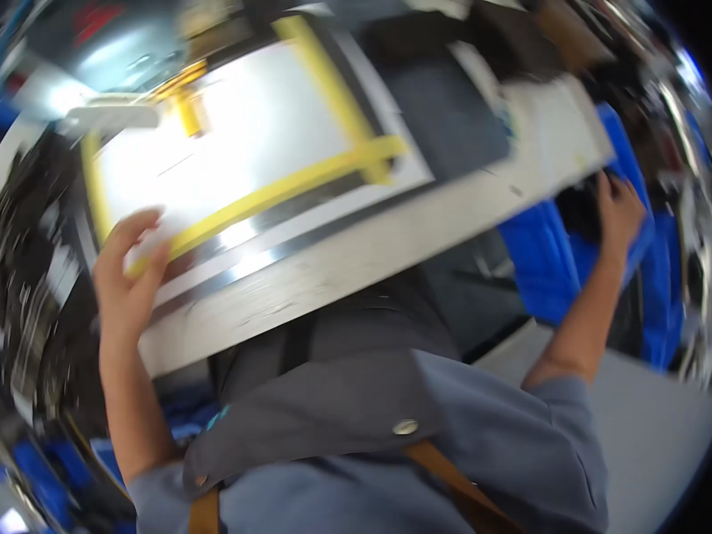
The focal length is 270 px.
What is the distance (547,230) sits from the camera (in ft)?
1.289

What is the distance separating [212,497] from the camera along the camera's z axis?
13.3 centimetres

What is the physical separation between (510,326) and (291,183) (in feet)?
3.956

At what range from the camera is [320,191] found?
283mm

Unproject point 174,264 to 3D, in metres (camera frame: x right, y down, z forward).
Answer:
(-0.208, -0.003, 0.266)

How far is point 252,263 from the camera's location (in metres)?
0.283

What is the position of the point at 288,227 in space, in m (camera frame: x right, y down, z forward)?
(-0.072, -0.042, 0.284)

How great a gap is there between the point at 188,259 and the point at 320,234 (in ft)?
0.504

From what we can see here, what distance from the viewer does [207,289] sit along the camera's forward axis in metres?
0.278

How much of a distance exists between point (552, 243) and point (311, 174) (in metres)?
0.421

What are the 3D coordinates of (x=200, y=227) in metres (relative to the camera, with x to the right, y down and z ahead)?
(-0.169, -0.045, 0.264)

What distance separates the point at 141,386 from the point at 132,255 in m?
0.149

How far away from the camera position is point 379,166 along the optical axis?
28.6 centimetres

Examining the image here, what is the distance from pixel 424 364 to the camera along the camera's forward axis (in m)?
0.213

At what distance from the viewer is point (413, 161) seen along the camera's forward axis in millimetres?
289

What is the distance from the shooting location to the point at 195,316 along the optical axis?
278mm

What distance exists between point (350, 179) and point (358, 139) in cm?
4.9
